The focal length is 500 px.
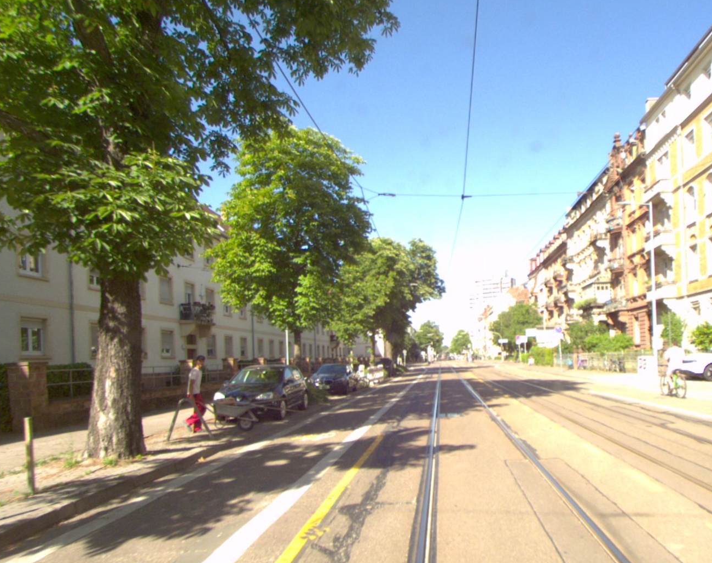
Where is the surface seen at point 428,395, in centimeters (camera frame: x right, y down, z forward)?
(308, 465, 1973)

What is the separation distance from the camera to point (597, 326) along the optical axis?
131ft

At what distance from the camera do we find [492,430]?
9.78 metres

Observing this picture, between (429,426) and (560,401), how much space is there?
583 centimetres

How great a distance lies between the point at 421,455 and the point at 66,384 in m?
10.3

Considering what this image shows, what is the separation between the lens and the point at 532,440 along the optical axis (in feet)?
27.8

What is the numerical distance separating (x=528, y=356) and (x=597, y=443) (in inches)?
2245

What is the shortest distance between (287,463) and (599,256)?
1942 inches

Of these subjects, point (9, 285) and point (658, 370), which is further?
point (658, 370)

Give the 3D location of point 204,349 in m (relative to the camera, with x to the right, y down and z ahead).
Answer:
(-9.17, 4.53, 33.64)

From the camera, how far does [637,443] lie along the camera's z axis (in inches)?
295

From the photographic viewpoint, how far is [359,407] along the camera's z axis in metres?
16.9

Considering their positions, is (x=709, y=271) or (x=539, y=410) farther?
(x=709, y=271)

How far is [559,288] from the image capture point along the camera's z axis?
225 feet

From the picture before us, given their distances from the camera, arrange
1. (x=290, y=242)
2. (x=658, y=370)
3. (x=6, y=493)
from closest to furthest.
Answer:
1. (x=6, y=493)
2. (x=290, y=242)
3. (x=658, y=370)

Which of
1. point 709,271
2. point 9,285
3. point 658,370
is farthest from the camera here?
point 709,271

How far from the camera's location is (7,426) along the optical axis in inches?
493

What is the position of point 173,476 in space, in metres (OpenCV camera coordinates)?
(-2.64, 2.93, 7.66)

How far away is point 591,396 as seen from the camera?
1584cm

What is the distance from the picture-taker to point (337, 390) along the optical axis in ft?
72.9

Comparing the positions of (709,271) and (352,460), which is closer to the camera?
(352,460)

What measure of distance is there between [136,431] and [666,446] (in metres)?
8.41

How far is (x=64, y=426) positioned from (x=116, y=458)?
639 cm
